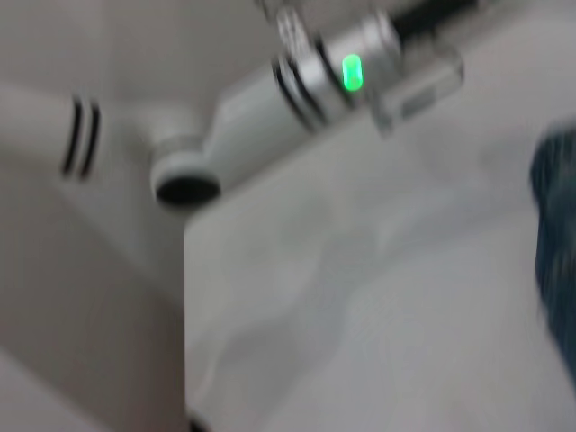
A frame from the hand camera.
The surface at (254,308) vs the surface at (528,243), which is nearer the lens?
The surface at (528,243), I think.
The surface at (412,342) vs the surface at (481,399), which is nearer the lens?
The surface at (481,399), I think.
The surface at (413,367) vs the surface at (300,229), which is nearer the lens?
The surface at (413,367), I think.
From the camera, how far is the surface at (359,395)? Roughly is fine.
38 centimetres from the camera.
